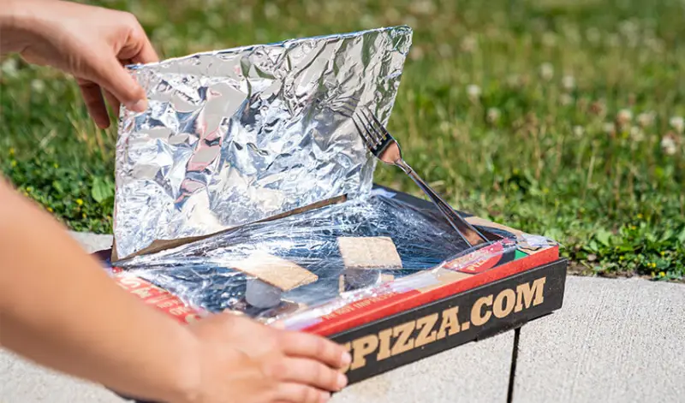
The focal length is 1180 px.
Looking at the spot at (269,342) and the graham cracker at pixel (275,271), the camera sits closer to the spot at (269,342).
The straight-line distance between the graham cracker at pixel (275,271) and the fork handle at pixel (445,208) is 18.2 centimeters.
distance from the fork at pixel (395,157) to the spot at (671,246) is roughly 32.4 centimeters
